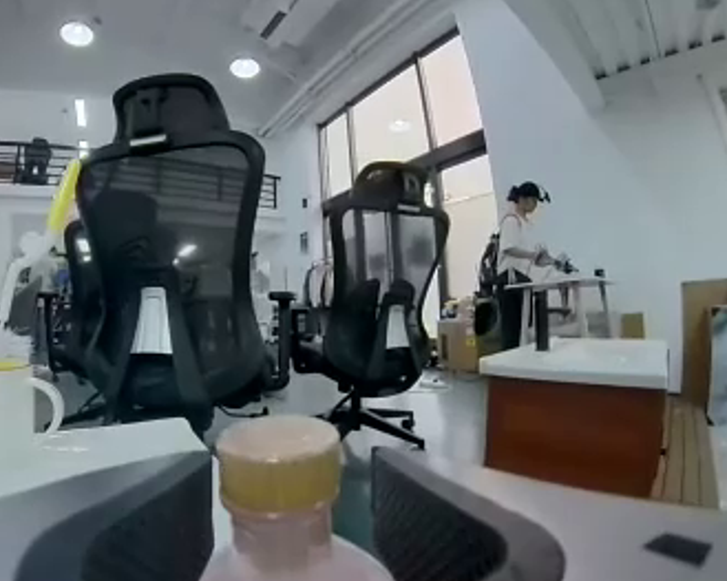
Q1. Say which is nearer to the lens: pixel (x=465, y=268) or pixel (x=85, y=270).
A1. Pixel (x=85, y=270)

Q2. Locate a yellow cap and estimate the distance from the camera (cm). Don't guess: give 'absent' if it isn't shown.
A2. (x=279, y=473), 7 centimetres

